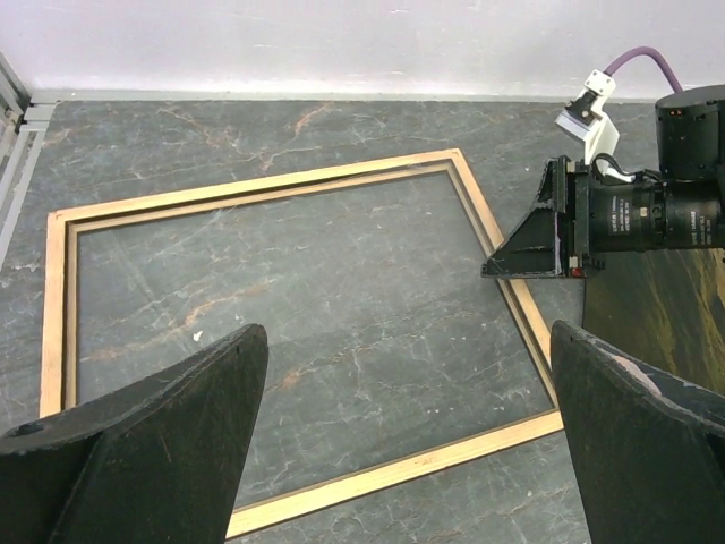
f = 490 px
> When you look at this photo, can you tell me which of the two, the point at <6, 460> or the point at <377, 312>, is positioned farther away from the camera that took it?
The more distant is the point at <377, 312>.
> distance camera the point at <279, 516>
Looks like 38.5 centimetres.
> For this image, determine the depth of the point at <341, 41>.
Roughly 60.6 centimetres.
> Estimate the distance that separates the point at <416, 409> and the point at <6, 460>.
They're about 40.1 centimetres apart.
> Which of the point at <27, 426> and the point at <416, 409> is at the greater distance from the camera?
The point at <416, 409> is the farther one.
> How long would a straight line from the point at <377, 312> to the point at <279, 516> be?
That's roughly 19.6 centimetres.
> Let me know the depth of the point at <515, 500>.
39.7 centimetres, roughly.
